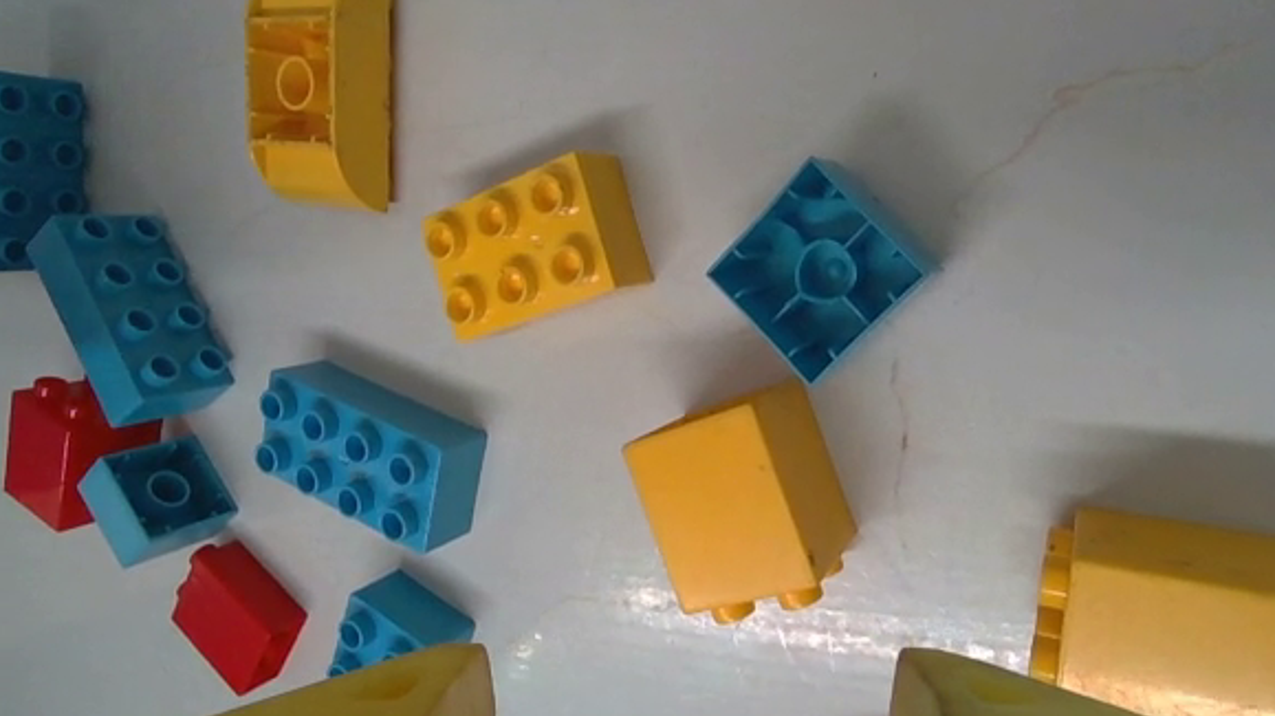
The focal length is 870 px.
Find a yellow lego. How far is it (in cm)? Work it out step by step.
Pixel: (740, 494)
Endpoints: (710, 410), (780, 603)
Size in the image = sqrt((780 - 710)^2 + (603 - 410)^2) = 205 px
True size: about 4.1 cm
Distance from the camera = focal length * true size / size in the image = 870 * 4.1 / 205 = 17.4 cm
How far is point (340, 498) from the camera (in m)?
0.234
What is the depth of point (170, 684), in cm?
32.4
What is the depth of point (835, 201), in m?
0.172
